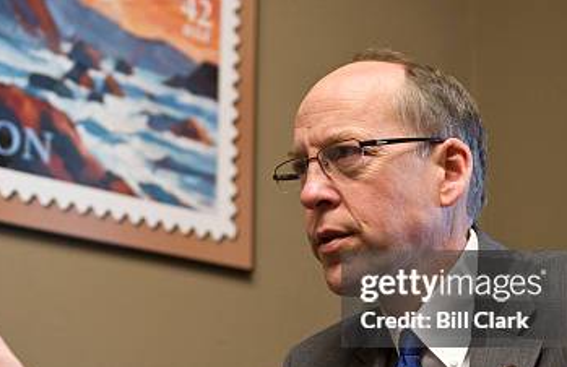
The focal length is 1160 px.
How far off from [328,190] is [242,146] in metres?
1.02

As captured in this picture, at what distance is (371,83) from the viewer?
1964 millimetres

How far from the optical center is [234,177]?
2851 mm

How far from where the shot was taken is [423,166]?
193 centimetres

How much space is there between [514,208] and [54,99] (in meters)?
1.43

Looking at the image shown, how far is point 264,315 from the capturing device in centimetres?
287

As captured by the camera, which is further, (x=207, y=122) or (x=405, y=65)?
(x=207, y=122)

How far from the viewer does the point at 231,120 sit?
9.44ft

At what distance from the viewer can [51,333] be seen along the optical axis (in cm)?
248

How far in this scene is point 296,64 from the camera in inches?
122

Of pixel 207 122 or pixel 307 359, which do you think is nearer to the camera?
pixel 307 359

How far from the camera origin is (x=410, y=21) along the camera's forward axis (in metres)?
3.42

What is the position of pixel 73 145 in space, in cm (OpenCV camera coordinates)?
(-47, -8, 257)

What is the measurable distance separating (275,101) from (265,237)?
1.19ft

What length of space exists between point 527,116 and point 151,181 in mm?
1224

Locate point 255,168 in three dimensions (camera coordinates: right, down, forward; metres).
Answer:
(-0.07, -0.04, 2.93)

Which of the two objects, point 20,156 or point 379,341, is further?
point 20,156

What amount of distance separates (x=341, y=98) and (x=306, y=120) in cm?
7

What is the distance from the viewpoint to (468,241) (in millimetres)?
1965

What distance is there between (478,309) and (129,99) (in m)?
1.18

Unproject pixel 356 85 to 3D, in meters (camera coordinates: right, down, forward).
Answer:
(0.12, -0.17, 1.97)
